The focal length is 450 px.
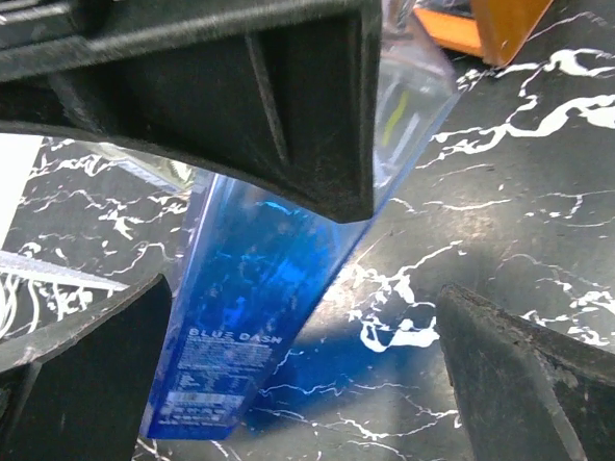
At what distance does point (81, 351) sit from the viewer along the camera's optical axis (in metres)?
0.094

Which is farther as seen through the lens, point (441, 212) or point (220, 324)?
point (441, 212)

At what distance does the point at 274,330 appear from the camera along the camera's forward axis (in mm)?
205

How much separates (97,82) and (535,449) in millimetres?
114

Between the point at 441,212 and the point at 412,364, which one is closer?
the point at 412,364

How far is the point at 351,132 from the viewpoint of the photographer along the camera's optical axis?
114 mm

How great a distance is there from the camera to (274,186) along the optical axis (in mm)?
127

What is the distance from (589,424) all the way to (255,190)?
10.8 cm

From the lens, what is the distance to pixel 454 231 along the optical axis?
29.5 centimetres

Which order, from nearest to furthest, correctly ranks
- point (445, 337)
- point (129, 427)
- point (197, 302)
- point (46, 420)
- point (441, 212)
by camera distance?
point (46, 420) < point (129, 427) < point (445, 337) < point (197, 302) < point (441, 212)

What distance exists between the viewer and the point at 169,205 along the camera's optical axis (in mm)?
432

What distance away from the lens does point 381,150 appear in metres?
0.137

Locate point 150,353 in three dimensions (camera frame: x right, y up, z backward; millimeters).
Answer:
(-47, -37, -134)

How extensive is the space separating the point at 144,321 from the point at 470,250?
0.219 meters

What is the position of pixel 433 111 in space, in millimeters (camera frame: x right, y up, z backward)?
(37, 34, -131)

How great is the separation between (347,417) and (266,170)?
21.5cm

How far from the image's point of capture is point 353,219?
139mm

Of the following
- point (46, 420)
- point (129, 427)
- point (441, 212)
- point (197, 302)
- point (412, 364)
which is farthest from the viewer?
point (441, 212)

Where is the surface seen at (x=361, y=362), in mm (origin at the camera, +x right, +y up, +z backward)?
(35, -86, -293)

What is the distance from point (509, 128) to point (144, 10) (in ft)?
0.907

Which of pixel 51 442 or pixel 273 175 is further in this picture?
pixel 273 175

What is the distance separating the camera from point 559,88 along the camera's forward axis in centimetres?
29.5

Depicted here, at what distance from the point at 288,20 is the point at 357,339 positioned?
0.816ft
